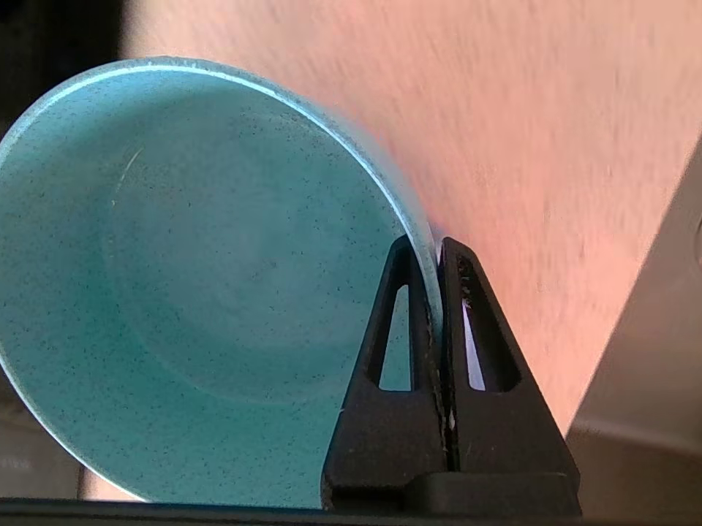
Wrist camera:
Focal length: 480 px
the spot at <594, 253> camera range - 256 millimetres
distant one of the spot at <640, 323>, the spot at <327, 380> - The spot at <640, 323>
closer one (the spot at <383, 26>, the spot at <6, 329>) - The spot at <6, 329>
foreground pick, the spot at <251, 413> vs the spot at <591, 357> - The spot at <251, 413>
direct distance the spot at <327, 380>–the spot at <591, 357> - 166 millimetres
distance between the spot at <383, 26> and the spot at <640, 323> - 454 millimetres
